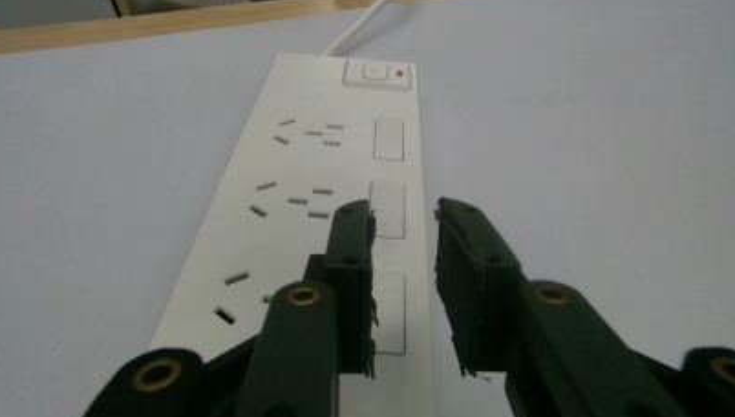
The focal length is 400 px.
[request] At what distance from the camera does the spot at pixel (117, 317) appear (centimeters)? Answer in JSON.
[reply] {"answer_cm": 14.6}
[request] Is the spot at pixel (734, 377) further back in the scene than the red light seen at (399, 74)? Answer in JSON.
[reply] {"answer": false}
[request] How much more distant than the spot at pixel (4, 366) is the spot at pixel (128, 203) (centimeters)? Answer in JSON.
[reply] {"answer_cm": 5.1}
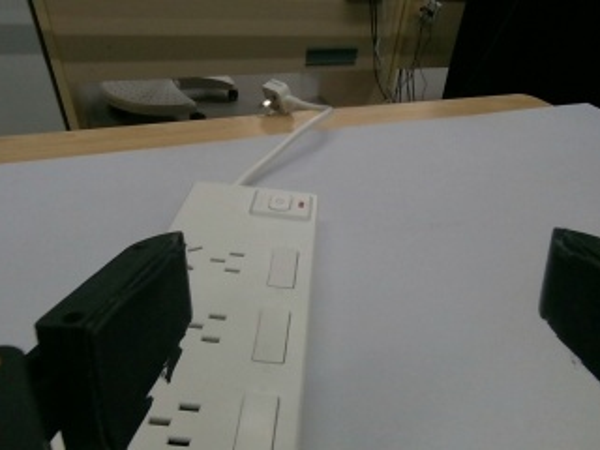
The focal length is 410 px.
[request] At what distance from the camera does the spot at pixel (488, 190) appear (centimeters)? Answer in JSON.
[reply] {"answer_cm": 35.4}
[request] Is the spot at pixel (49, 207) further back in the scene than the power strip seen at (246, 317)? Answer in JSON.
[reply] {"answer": true}
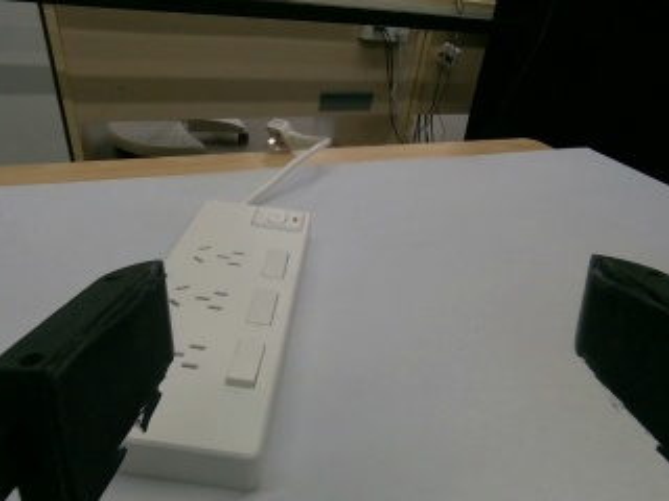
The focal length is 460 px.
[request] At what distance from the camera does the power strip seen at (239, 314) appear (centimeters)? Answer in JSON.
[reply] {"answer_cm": 25.5}
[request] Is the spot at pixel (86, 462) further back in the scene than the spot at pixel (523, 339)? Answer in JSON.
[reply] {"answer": false}
